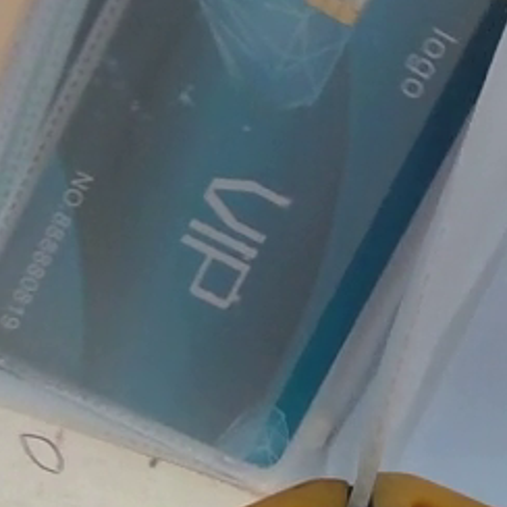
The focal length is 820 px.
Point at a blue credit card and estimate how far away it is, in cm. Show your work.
Location: (277, 98)
Edges: (86, 85), (391, 251)
Apparent size = √((391 − 86)² + (251 − 85)²) = 347 px
True size ≈ 5.6 cm
Distance from the camera = focal length × true size / apparent size = 820 × 5.6 / 347 = 13.2 cm
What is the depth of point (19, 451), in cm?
14.1
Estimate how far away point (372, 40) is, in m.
0.130
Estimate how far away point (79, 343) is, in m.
0.137
